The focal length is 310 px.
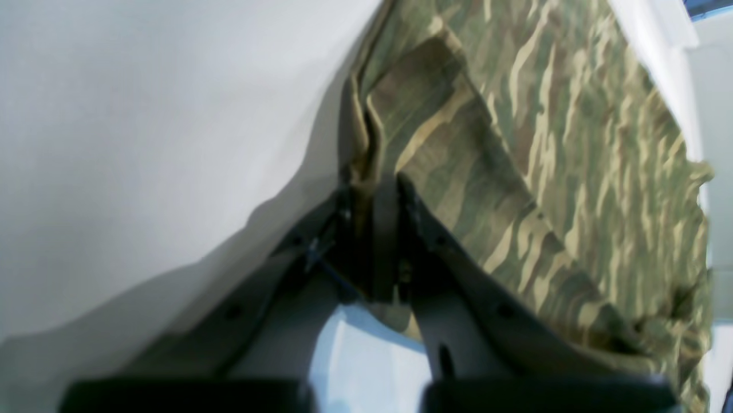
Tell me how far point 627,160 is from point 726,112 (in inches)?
21.69

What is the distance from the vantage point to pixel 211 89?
0.10 metres

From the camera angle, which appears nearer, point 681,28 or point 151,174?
point 151,174

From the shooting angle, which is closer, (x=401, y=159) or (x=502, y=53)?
(x=401, y=159)

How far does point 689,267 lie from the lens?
43.7 centimetres

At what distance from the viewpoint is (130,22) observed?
0.09 meters

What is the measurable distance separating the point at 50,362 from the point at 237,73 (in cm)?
9.1

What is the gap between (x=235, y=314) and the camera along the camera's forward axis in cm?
6.3

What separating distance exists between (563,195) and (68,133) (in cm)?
27.8

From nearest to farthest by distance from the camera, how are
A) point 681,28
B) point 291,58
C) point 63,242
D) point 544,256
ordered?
1. point 63,242
2. point 291,58
3. point 544,256
4. point 681,28

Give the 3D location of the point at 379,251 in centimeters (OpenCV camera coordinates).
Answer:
(0.2, 1.3, 9.8)

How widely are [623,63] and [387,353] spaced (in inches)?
18.70

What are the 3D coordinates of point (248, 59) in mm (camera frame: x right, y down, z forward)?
(-41, -49, 102)

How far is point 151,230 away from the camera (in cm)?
8.4

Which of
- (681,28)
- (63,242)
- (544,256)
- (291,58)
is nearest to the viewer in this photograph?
(63,242)

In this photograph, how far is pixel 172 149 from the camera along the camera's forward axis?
8.8 cm

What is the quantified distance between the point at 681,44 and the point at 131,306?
3.167 feet

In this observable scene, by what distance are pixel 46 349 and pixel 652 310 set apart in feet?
1.53

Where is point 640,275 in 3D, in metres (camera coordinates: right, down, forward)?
(0.282, 0.069, 0.324)

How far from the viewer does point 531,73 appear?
0.23m

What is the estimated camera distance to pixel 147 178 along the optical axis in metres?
0.08

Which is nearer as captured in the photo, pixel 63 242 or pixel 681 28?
pixel 63 242

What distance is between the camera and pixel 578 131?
0.907 feet
